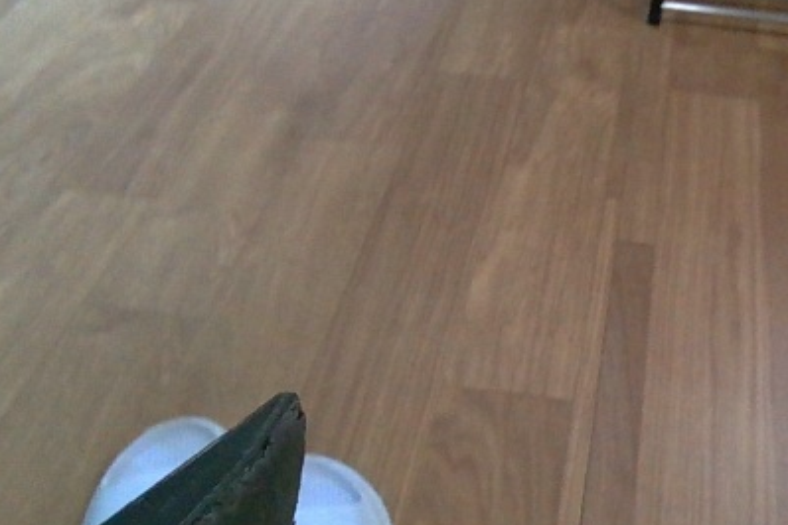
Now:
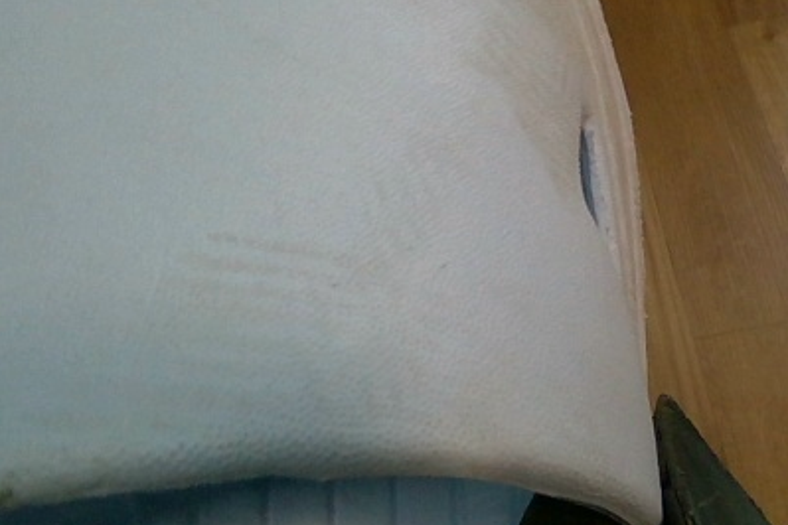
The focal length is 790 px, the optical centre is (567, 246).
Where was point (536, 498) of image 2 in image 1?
on the gripper
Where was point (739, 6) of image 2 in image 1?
out of view
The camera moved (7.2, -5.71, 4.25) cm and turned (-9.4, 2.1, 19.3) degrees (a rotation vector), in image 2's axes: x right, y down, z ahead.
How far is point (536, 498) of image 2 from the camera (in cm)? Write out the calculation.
In image 1: it moves with the camera, so can't triangulate
Estimated depth ≈ 7.3 cm
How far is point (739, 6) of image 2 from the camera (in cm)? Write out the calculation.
In image 1: out of view, so can't triangulate
Estimated depth ≈ 70.9 cm
